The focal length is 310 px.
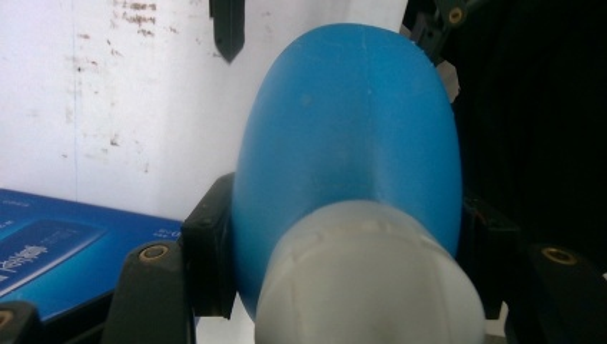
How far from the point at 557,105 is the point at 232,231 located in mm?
409

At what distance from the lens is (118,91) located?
30.8 centimetres

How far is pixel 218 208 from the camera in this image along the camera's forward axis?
0.269 ft

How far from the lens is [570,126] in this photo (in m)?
0.337

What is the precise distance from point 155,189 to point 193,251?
297 mm

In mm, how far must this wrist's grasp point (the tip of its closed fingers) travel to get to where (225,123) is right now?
228

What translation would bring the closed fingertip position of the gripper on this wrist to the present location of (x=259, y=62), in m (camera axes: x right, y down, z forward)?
(-0.052, -0.113, 0.184)

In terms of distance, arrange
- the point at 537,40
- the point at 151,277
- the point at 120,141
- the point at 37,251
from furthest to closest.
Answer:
1. the point at 537,40
2. the point at 120,141
3. the point at 37,251
4. the point at 151,277

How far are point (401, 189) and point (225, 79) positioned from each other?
270mm

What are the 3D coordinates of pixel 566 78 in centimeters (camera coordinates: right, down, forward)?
(28.5, -10.2, 33.5)

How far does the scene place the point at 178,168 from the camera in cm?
33.1

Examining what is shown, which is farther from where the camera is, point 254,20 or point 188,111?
point 188,111

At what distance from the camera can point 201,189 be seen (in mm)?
338

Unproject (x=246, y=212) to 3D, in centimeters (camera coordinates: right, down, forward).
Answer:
(-1.4, 1.0, 7.7)

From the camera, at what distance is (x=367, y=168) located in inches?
2.72

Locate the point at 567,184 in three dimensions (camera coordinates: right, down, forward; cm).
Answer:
(29.5, 1.3, 34.5)

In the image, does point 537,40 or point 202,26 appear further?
point 537,40

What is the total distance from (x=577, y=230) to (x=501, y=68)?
0.206m

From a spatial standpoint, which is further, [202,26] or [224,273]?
[202,26]

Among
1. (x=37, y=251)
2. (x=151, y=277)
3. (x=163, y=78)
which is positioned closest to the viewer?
(x=151, y=277)

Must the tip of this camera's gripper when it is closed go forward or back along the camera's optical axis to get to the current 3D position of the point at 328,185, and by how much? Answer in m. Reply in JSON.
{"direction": "back", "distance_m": 0.044}

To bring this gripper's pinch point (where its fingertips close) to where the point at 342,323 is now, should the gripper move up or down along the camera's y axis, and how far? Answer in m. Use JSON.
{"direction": "down", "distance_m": 0.016}

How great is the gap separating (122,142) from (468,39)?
0.421 m

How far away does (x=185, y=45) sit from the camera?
294 millimetres

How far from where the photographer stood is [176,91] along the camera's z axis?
30.7 centimetres

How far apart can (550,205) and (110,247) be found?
469 mm

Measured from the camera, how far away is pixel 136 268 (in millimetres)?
65
